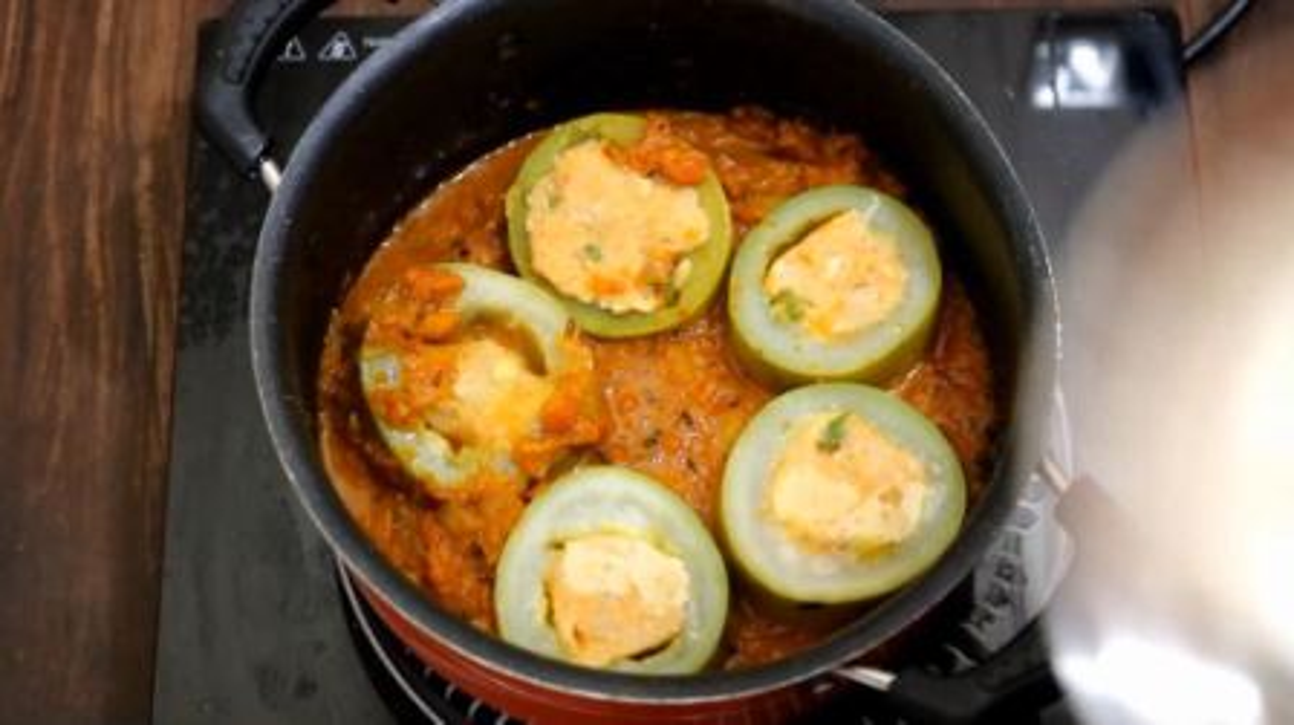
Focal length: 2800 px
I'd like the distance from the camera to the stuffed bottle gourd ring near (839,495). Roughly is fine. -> ~764 mm
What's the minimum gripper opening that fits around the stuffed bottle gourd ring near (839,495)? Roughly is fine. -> ~67 mm
